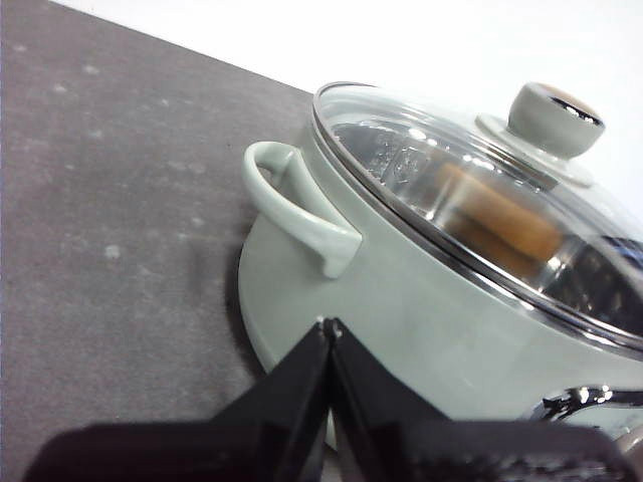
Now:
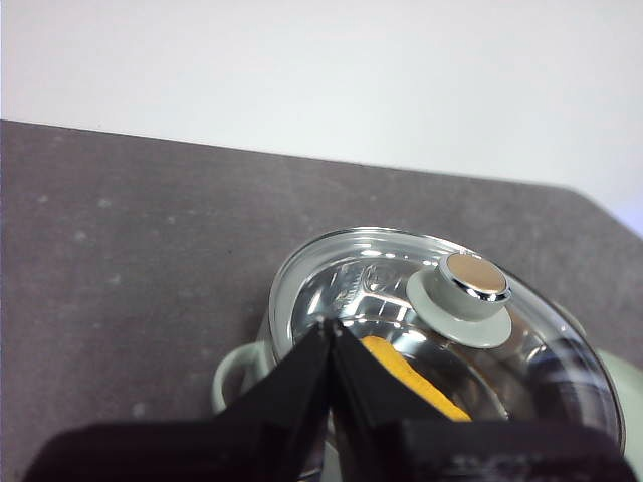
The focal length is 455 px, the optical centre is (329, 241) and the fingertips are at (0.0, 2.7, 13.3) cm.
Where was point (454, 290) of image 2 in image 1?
[549, 106]
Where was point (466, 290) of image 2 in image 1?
[564, 106]
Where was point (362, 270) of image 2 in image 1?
[395, 148]
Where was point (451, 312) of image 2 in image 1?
[533, 141]
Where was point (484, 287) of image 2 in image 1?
[581, 108]
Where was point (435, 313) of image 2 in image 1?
[514, 141]
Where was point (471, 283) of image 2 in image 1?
[569, 102]
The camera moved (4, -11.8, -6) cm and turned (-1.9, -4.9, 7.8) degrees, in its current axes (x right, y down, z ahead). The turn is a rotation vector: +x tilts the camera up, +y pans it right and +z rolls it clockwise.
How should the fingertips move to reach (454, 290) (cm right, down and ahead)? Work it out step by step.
Match in image 1: (549, 106)
Lens distortion: small
Without the rotation = (549, 106) rotated by (1.9, 4.9, -7.8) degrees = (579, 50)
Shift in y = 50 - 290 = -240 px
Pixels from centre = 50 - 241 = -191 px
Depth = (focal length × move down - pixels from centre × move ahead) / shift = (455 × (-11.8) - (-191) × (-6)) / (-240) = (-5369 - 1146) / (-240) = -6515 / (-240) = 27.1 cm
Right of the camera = (x - centre x) × depth / focal length = (454 - 329) × 27.1 / 455 = 7.4 cm
Down from the camera = (y - centre y) × depth / focal length = (290 - 241) × 27.1 / 455 = 2.9 cm
Offset = (right, down, depth) - fingertips = (7.4, 2.9, 27.1) - (0.0, 2.7, 13.3) = (7.4, 0.2, 13.8) cm
Would the fingertips close on that exact spot? no
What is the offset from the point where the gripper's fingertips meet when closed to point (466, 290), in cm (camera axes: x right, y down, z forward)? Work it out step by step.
Match in image 1: (564, 106)
Lens distortion: small
Without the rotation = (564, 106) rotated by (1.9, 4.9, -7.8) degrees = (595, 47)
Shift in y = 47 - 290 = -243 px
Pixels from centre = 47 - 241 = -194 px
Depth = (focal length × move down - pixels from centre × move ahead) / shift = (455 × (-11.8) - (-194) × (-6)) / (-243) = (-5369 - 1164) / (-243) = -6533 / (-243) = 26.9 cm
Right of the camera = (x - centre x) × depth / focal length = (466 - 329) × 26.9 / 455 = 8.1 cm
Down from the camera = (y - centre y) × depth / focal length = (290 - 241) × 26.9 / 455 = 2.9 cm
Offset = (right, down, depth) - fingertips = (8.1, 2.9, 26.9) - (0.0, 2.7, 13.3) = (8.1, 0.2, 13.6) cm
Would the fingertips close on that exact spot? no
